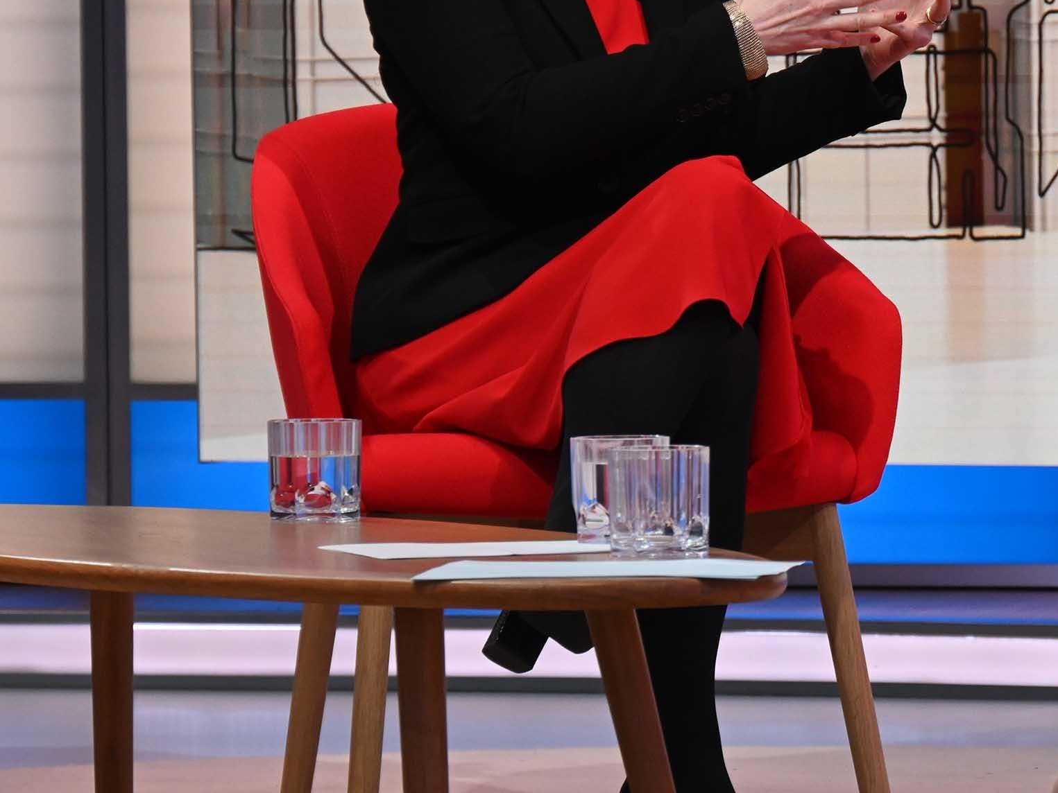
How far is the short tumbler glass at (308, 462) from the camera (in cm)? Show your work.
Edges: (314, 418), (314, 519)
Physical span: about 8.7 cm
Span in the image = 519 - 418 = 101 px
Focal length: about 6800 px
Distance from the camera = focal length * physical span / span in the image = 6800 * 8.7 / 101 = 585.7 cm
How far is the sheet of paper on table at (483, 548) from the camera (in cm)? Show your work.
Edges: (327, 550), (609, 545)
Physical span: about 22.9 cm
Span in the image = sqrt((609 - 327)^2 + (550 - 545)^2) = 282 px
Distance from the camera = focal length * physical span / span in the image = 6800 * 22.9 / 282 = 552.2 cm
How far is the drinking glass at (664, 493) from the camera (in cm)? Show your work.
Edges: (657, 446), (657, 554)
Physical span: about 8.8 cm
Span in the image = 554 - 446 = 108 px
Distance from the camera = focal length * physical span / span in the image = 6800 * 8.8 / 108 = 554.1 cm
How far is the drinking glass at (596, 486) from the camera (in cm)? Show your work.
Edges: (605, 435), (605, 543)
Physical span: about 9.0 cm
Span in the image = 543 - 435 = 108 px
Distance from the camera = focal length * physical span / span in the image = 6800 * 9.0 / 108 = 566.7 cm
